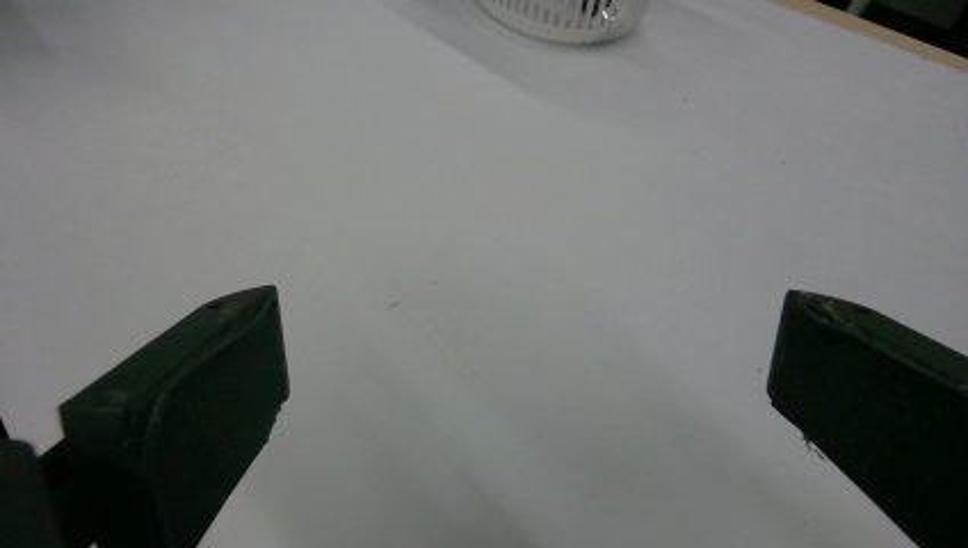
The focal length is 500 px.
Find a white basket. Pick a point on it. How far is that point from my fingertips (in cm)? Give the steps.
Where the fingertips would meet: at (522, 302), depth ≈ 11.2 cm
White basket: at (539, 23), depth ≈ 30.9 cm
Forward = object depth − fingertip depth = 30.9 − 11.2 = 19.7 cm
Right of the fingertips ≈ 2.7 cm
Down from the fingertips ≈ -16.2 cm
Straight-line distance = √(forward² + right² + down²) = √(19.7² + 2.7² + (-16.2)²) = 25.6 cm
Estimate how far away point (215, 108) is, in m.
0.261
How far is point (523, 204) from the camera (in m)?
0.230
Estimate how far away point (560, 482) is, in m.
0.156
